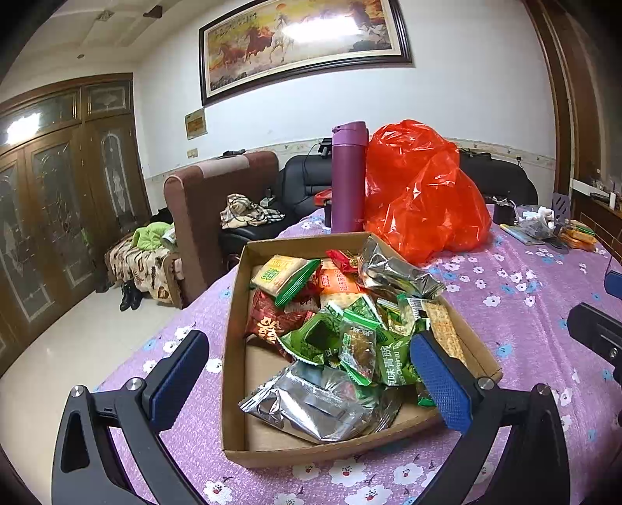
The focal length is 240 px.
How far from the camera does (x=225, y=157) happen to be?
1.389 m

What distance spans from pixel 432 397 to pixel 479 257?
360 mm

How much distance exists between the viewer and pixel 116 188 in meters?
2.185

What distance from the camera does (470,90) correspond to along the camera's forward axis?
1080mm

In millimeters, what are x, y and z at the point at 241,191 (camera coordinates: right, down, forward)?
(-457, -469, 1508)

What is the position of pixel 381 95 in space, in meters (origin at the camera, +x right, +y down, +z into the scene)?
(0.515, -1.207, 1.379)

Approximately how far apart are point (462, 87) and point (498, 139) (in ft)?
1.514

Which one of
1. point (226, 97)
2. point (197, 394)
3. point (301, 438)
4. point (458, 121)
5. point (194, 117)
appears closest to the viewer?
point (301, 438)

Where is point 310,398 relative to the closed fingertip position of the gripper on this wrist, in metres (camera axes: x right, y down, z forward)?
(0.000, 0.060, 0.016)

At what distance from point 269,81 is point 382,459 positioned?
2.228m

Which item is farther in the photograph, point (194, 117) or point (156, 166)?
point (156, 166)

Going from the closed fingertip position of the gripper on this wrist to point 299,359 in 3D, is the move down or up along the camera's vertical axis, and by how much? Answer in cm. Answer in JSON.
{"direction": "down", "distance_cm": 4.0}

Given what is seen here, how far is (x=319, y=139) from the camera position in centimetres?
170.5

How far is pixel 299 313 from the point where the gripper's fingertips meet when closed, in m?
0.092

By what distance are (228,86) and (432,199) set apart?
225.0 cm

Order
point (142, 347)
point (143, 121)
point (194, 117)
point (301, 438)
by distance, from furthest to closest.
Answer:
point (143, 121)
point (194, 117)
point (142, 347)
point (301, 438)

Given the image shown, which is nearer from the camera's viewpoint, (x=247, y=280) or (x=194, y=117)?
(x=247, y=280)

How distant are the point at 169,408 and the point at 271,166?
6.313 feet

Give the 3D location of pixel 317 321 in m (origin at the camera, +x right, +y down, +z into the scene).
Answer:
(0.006, 0.047, 0.184)

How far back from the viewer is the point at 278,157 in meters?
1.892

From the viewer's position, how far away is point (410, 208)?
33.3 cm

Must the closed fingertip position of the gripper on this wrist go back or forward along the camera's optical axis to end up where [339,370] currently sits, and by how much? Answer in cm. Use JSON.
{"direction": "forward", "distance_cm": 3.7}

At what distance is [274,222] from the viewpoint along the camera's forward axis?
144.9cm

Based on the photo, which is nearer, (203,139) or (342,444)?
(342,444)

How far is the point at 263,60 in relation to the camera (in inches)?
58.00

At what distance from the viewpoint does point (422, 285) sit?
0.206 metres

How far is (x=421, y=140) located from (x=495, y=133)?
63.16 inches
